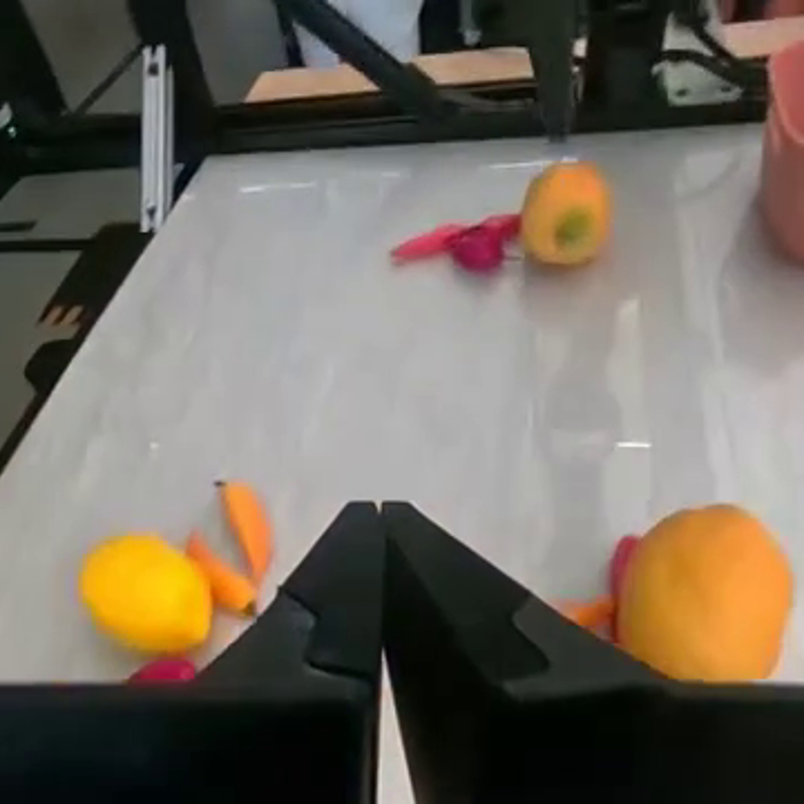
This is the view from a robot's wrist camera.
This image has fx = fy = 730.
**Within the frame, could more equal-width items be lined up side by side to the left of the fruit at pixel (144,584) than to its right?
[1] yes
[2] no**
2

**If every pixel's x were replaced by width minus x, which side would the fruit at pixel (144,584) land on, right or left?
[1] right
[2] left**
1

